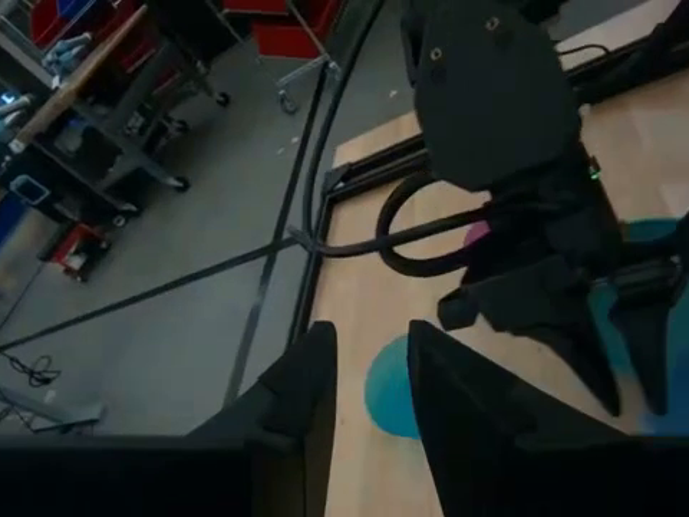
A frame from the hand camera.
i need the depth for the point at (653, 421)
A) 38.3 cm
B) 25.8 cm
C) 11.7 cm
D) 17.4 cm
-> A
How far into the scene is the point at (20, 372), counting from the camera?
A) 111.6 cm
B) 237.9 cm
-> B
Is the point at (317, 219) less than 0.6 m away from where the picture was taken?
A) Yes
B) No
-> B
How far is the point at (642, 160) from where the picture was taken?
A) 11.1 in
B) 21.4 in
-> B
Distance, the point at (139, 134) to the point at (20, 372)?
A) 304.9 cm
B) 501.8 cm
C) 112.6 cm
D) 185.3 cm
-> D
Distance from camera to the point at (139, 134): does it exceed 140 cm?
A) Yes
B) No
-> A
